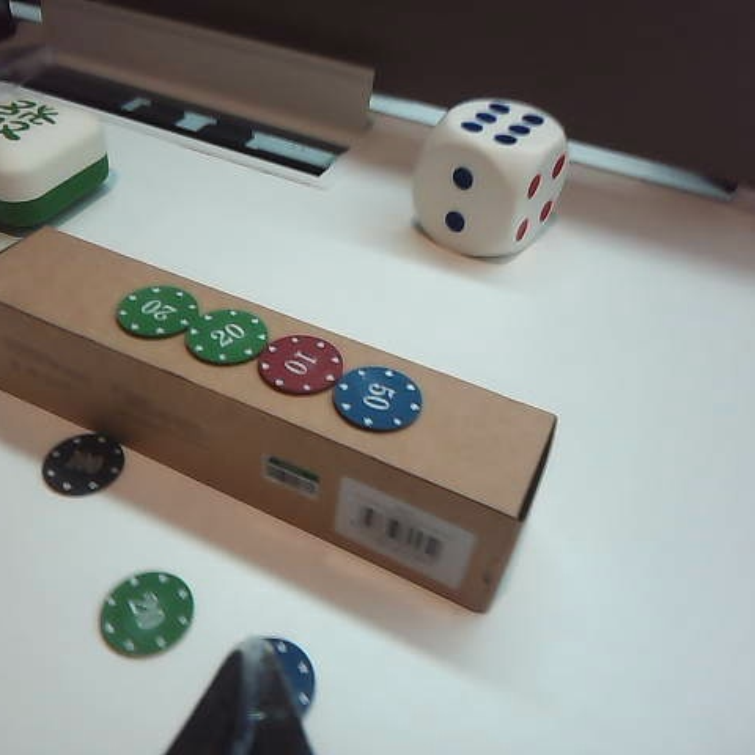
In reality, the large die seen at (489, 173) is 4.1 inches wide.
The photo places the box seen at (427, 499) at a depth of 11.2 inches.
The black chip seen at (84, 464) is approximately 1.5 inches in width.
